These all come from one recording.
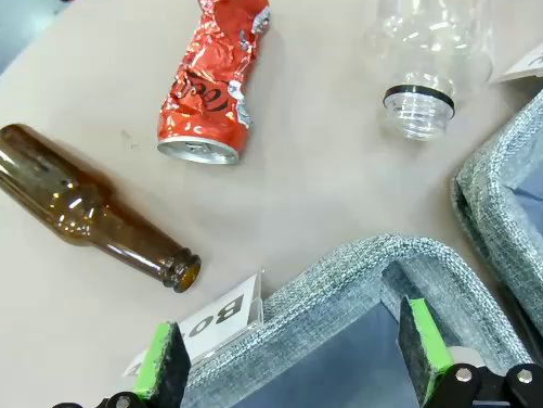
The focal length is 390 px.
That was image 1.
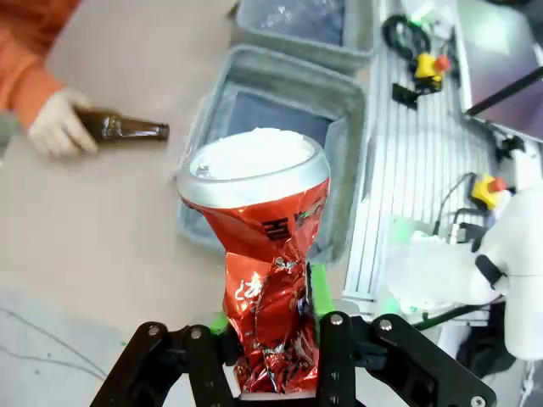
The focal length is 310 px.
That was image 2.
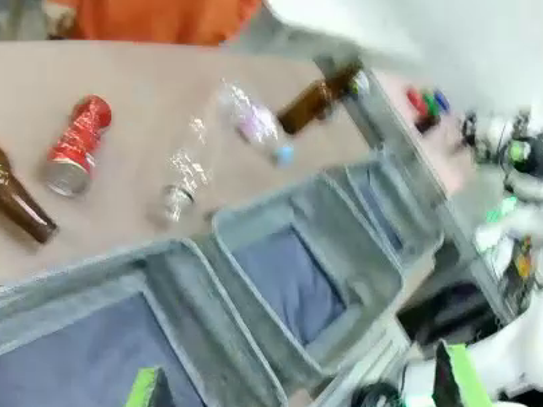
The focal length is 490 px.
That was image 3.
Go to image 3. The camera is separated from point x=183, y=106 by 0.740 metres.
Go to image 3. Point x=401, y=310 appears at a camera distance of 2.128 metres.
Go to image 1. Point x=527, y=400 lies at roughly 0.073 metres from the camera.
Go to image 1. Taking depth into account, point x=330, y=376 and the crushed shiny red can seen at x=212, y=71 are 0.203 metres apart.
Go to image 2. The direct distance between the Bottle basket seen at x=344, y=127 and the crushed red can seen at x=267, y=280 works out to 0.424 metres.
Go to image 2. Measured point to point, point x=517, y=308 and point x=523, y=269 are 0.060 metres apart.
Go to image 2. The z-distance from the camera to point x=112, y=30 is 0.435 metres.
